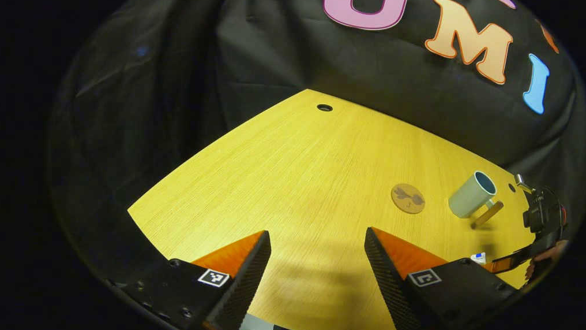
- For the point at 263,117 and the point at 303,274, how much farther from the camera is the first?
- by 28.7 cm
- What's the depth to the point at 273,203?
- Its depth is about 29.0 cm.
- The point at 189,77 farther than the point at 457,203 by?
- Around 29.2 cm, I think.
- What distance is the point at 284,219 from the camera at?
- It's 27.1 cm away.
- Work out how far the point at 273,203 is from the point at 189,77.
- Close to 64.8 cm.
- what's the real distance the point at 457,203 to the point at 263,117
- Roughly 54.4 cm in a straight line.
